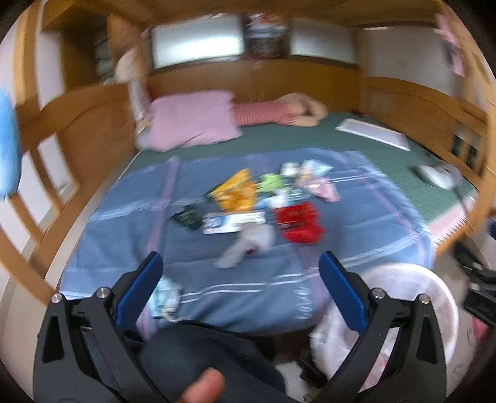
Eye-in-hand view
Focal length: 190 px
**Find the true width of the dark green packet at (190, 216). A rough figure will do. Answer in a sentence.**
Side to side, the width of the dark green packet at (190, 216) is about 65 mm.

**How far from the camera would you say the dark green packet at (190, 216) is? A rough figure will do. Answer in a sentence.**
The dark green packet at (190, 216) lies at roughly 450 mm from the camera.

